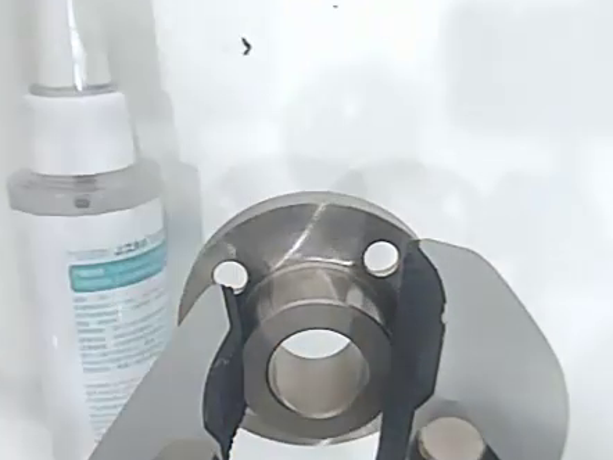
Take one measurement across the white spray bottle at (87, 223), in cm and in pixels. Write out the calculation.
Physical size ≈ 3.6 cm
Edges: (20, 236), (164, 210)
Size in pixels = √((164 - 20)² + (236 - 210)²) = 146 px
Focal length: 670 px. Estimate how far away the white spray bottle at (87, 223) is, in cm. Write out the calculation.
Distance from the camera = focal length × physical size / size in pixels = 670 × 3.6 / 146 = 16.5 cm
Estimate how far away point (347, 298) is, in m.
0.115
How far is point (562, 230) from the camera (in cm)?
17.6
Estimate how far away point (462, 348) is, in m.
0.100
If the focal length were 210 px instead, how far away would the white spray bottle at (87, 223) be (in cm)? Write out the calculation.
Distance from the camera = focal length × physical size / size in pixels = 210 × 3.6 / 146 = 5.2 cm
